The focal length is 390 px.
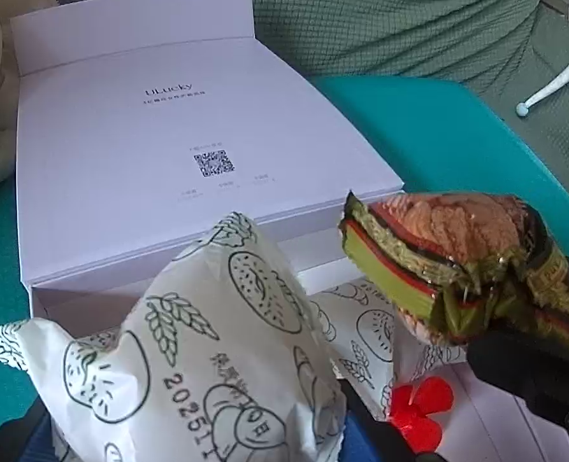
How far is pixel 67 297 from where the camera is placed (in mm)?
163

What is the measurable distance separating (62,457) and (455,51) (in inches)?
24.80

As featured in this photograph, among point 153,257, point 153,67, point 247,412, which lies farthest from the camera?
point 153,67

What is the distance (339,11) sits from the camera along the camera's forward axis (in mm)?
409

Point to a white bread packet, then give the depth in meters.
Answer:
[206,375], 0.071 meters

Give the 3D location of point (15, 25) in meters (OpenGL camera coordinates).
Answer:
(-0.205, 0.181, -0.233)

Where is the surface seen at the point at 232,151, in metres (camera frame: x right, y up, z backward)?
(-0.029, 0.047, -0.225)

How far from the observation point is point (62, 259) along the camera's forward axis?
158mm

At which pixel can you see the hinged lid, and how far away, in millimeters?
(188, 139), 225 millimeters

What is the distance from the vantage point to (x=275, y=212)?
201 mm

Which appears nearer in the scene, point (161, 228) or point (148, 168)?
point (161, 228)

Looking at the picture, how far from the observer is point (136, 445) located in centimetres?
5.9

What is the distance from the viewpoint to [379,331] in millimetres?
175

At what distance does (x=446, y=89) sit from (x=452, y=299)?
0.486 meters

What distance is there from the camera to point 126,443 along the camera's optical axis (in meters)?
0.059

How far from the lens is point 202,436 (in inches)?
2.52

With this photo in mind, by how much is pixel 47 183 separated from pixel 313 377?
0.588ft

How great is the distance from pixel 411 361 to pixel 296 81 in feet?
0.732

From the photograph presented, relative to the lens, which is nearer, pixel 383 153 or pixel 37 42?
pixel 37 42
